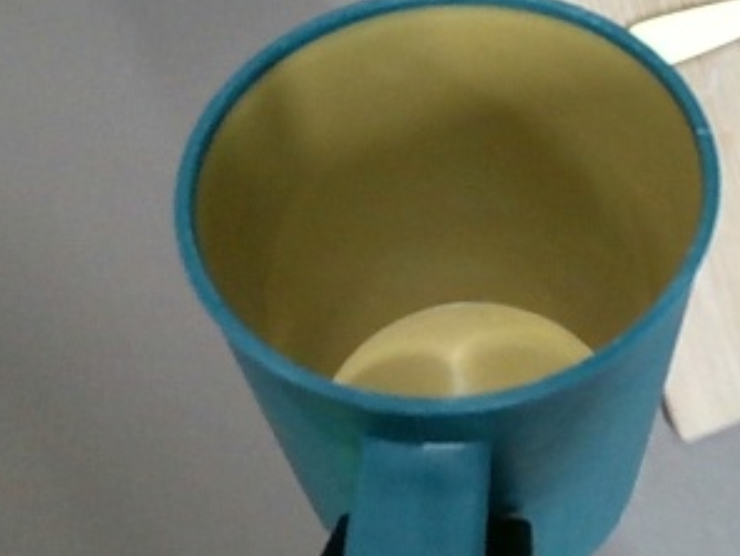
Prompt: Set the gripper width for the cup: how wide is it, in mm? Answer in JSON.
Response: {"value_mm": 72}

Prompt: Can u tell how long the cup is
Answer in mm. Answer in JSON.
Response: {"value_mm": 115}

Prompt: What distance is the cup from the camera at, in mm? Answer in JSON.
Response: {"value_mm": 219}

